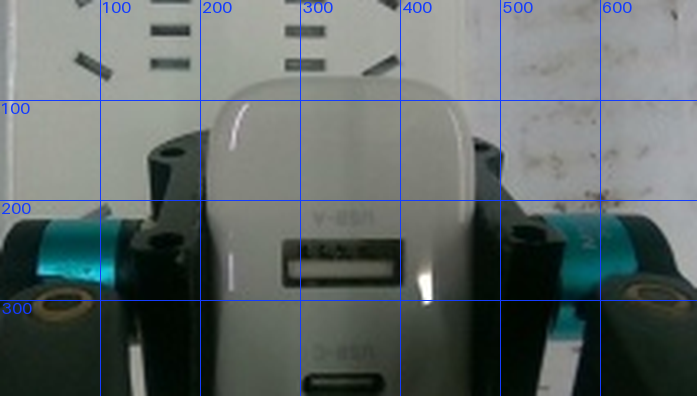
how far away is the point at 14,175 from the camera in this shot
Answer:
12.5 cm
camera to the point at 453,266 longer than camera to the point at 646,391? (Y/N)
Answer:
Y
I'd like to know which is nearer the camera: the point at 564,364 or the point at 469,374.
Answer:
the point at 469,374
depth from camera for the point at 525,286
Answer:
8.6 cm
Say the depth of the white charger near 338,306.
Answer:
9.1 cm
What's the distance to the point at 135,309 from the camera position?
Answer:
8.7 cm
